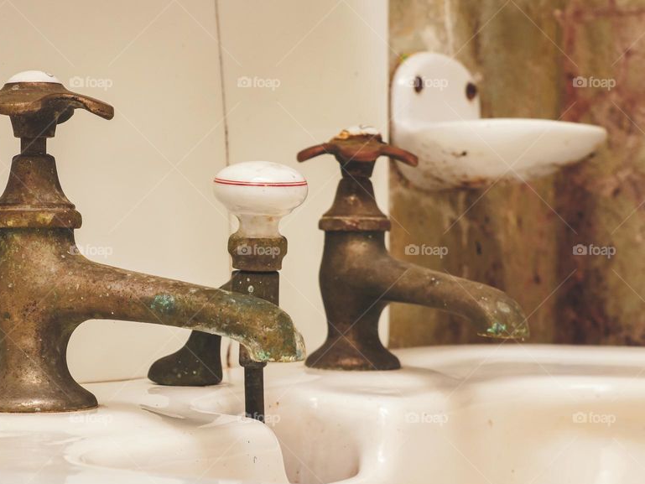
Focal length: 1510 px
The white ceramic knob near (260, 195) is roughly 4.0 centimeters across.
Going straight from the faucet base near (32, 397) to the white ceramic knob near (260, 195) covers 13.0 centimeters.
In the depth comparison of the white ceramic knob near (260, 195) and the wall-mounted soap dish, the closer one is the white ceramic knob.
